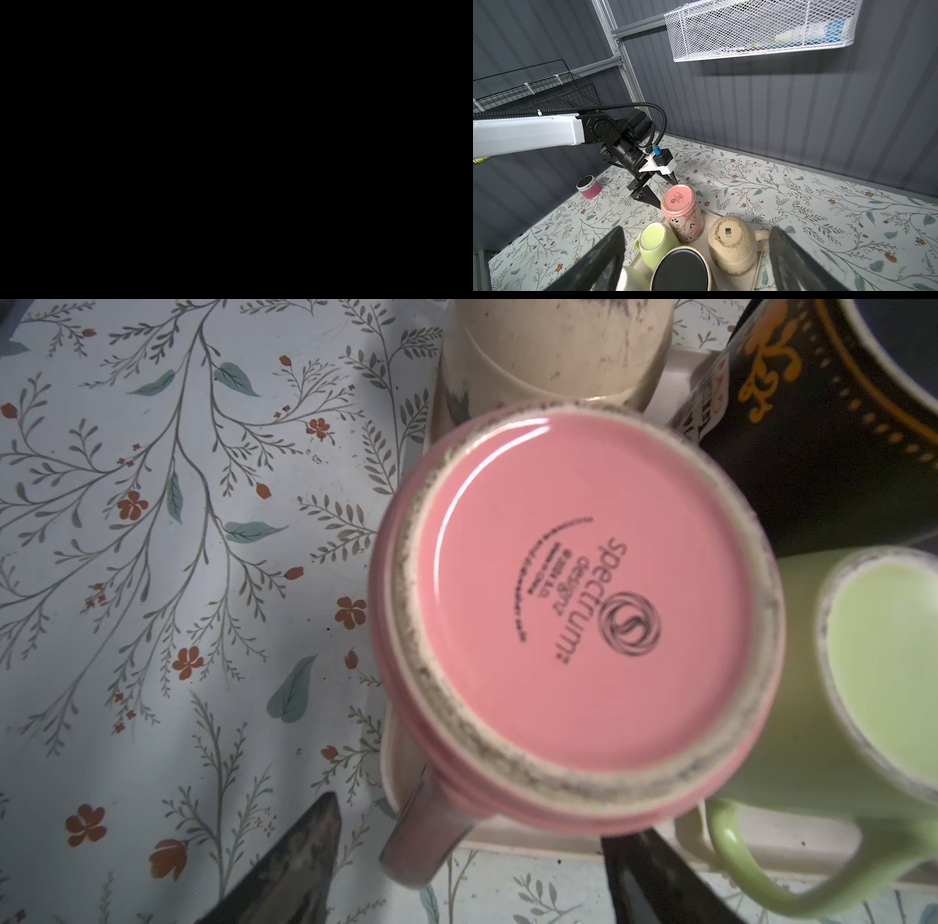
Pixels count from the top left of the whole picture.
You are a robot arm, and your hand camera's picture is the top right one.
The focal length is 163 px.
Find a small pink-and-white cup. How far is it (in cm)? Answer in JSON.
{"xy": [589, 187], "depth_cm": 59.0}
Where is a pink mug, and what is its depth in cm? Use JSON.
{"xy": [681, 212], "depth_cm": 35.0}
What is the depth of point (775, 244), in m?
0.088
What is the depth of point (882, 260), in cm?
31.4
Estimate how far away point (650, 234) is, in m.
0.340
